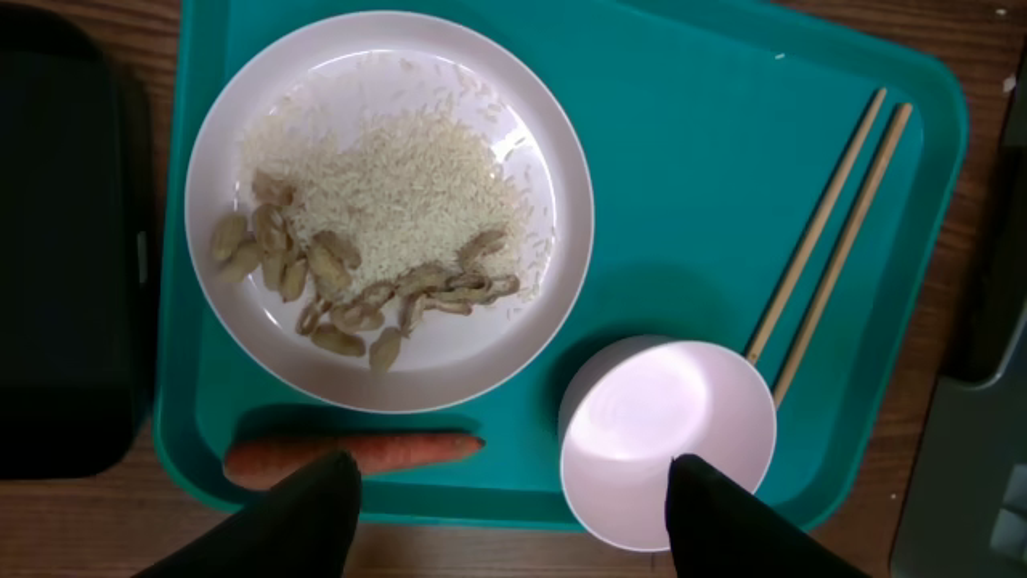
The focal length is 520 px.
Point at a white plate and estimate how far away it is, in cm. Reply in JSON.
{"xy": [373, 63], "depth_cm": 23.6}
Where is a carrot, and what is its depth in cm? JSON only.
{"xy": [262, 459], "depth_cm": 25.3}
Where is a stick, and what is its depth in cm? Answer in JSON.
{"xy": [901, 119], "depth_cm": 30.0}
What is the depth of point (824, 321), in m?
0.324
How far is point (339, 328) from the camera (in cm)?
25.9
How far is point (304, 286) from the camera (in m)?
0.249
